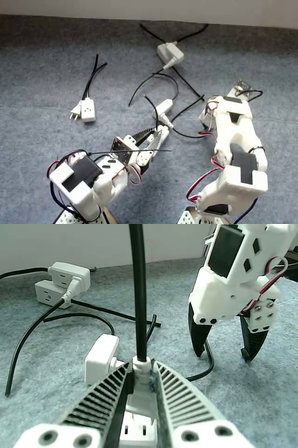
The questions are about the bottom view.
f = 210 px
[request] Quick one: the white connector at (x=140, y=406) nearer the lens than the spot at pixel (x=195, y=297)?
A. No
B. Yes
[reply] B
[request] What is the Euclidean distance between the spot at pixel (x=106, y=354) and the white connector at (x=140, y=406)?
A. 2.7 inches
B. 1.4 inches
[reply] A
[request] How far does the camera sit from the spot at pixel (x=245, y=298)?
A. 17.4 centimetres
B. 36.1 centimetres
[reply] A
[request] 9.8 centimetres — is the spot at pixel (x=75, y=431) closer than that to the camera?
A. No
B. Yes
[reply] B
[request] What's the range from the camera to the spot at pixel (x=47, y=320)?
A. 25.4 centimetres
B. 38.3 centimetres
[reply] A
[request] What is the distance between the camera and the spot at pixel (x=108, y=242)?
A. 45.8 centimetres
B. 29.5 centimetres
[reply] A
